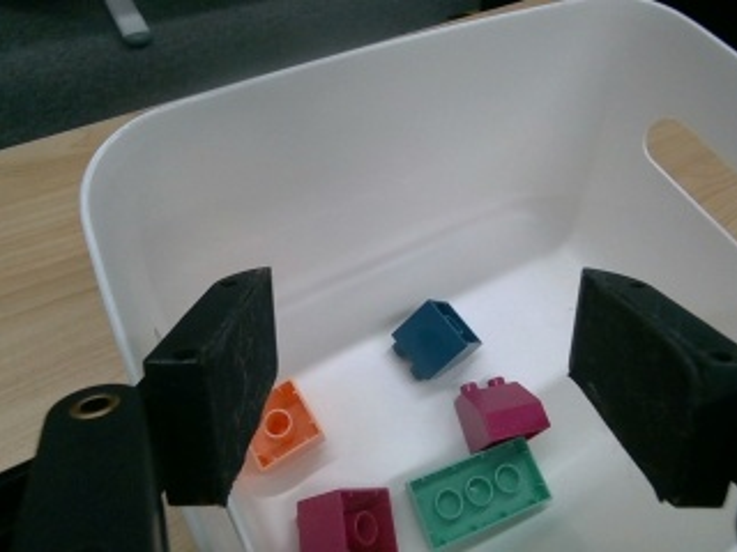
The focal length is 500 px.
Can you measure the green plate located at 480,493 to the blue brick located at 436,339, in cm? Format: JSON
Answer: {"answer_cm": 7.6}
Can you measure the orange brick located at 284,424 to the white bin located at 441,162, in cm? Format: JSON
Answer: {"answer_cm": 15.3}
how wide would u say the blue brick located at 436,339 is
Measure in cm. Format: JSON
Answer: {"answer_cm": 3.5}
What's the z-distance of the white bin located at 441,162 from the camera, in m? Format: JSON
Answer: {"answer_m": 0.263}
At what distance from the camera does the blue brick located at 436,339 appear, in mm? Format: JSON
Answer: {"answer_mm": 257}
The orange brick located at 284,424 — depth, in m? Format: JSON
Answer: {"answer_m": 0.231}
